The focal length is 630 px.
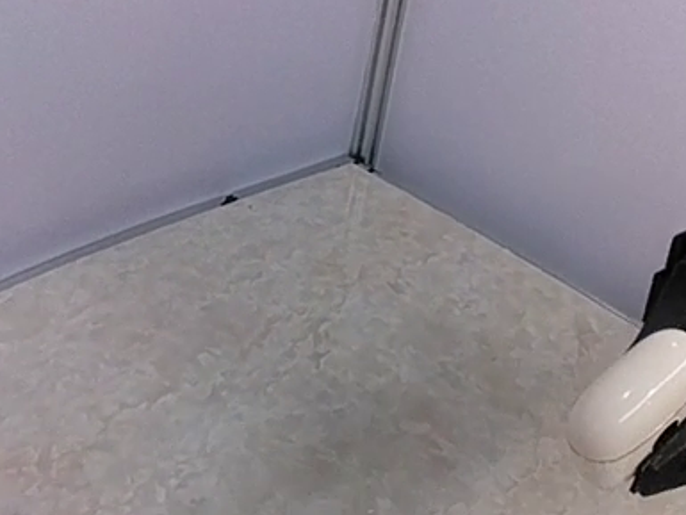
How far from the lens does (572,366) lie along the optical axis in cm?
57.9

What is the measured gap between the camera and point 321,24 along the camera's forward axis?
777 mm

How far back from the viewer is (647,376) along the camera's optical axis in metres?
0.164

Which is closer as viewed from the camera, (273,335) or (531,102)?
(273,335)

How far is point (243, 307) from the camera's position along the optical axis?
0.593 m

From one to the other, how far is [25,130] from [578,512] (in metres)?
0.601

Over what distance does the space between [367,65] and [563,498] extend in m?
0.652

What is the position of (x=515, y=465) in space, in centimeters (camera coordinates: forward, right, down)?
(46.8, 13.6, 16.5)

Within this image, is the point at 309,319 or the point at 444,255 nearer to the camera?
the point at 309,319

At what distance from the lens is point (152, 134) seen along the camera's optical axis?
26.63 inches

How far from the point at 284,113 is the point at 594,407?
2.302ft

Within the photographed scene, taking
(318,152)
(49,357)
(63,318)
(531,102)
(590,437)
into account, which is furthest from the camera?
(318,152)

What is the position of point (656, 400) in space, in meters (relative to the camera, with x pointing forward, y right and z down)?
(0.160, 0.089, 0.040)

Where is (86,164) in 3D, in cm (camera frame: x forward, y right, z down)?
(63.1, -27.3, -10.1)

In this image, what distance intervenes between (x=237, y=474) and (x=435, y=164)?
0.577 m

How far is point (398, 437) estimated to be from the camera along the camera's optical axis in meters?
0.482

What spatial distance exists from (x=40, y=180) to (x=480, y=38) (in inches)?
21.74

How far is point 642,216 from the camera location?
68.7 cm

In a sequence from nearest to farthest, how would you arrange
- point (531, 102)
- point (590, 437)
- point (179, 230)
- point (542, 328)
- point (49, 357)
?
point (590, 437)
point (49, 357)
point (542, 328)
point (179, 230)
point (531, 102)

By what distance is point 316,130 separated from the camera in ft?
2.866

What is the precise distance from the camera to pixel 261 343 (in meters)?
0.553

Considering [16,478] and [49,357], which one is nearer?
[16,478]

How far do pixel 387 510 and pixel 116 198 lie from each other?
45.7 cm
